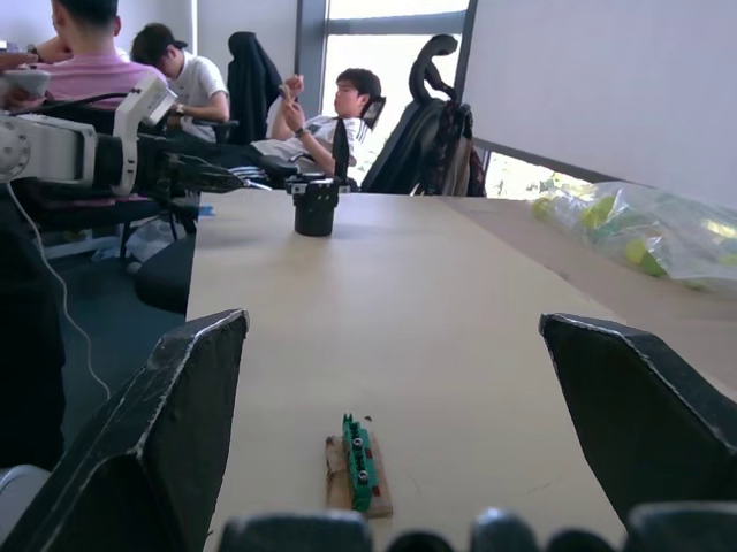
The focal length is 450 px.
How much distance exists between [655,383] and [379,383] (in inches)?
8.96

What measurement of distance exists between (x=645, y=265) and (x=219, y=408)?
0.583 meters

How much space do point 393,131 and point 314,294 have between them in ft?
2.539

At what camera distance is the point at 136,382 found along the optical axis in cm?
6.6

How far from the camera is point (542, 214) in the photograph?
71.9 cm

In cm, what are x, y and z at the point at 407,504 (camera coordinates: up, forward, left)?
(-10.5, 20.3, -1.9)

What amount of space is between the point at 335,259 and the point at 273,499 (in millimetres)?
303

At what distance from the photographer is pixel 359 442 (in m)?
0.225

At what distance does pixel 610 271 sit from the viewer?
1.753 ft

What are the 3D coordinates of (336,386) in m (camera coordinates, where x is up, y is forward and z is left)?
(-0.071, 0.279, 0.018)

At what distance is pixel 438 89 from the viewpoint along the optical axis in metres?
1.102

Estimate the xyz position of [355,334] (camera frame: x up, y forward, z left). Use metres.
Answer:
(-0.046, 0.340, 0.008)

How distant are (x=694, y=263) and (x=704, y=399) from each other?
514mm

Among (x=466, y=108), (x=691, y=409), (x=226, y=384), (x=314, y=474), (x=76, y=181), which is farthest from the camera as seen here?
(x=466, y=108)

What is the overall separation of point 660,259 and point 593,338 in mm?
498

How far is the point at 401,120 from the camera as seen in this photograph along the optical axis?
3.506 ft

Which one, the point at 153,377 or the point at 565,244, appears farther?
the point at 565,244

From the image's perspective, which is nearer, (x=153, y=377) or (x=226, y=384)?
(x=153, y=377)

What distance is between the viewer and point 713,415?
0.061 m

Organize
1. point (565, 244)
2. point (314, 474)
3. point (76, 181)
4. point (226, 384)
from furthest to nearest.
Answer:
point (565, 244) → point (76, 181) → point (314, 474) → point (226, 384)

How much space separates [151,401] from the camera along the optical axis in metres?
0.062

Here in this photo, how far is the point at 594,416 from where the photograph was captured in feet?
0.271
